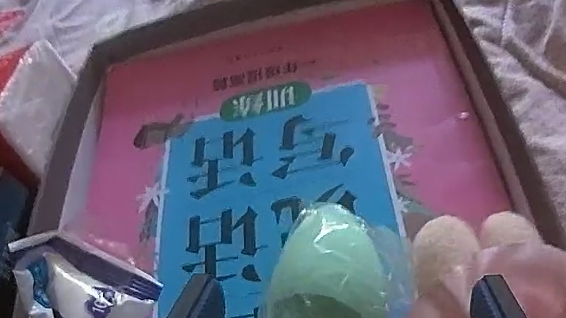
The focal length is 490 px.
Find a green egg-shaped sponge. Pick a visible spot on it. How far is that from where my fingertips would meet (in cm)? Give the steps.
Where the fingertips would meet: at (355, 290), depth ~ 12.9 cm
Green egg-shaped sponge: at (323, 316), depth ~ 15.1 cm
Ahead = object depth - fingertip depth = 15.1 - 12.9 = 2.2 cm
Right of the fingertips ~ -1.0 cm
Down from the fingertips ~ 1.5 cm
Total distance = sqrt(ahead**2 + right**2 + down**2) = sqrt(2.2**2 + (-1.0)**2 + 1.5**2) = 2.8 cm
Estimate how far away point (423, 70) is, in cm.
25.6
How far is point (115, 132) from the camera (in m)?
0.267
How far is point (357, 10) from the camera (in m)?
0.290
